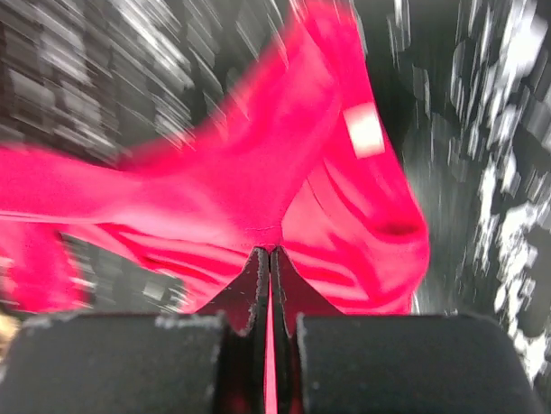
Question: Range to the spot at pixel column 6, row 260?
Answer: It's about 44.5 cm away.

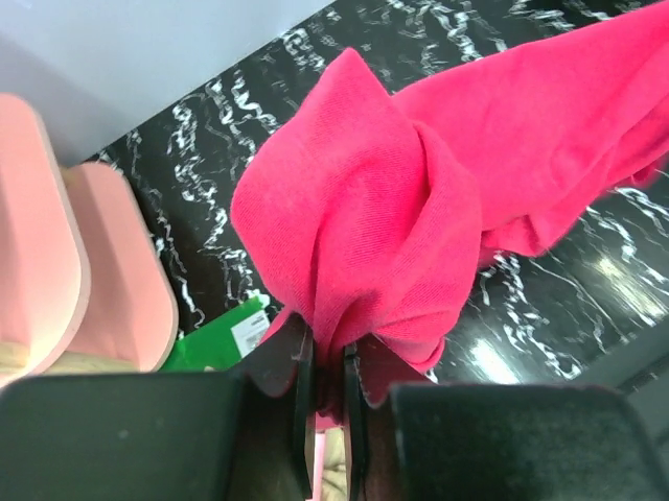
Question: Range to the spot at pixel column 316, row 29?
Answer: It's about 71.1 cm away.

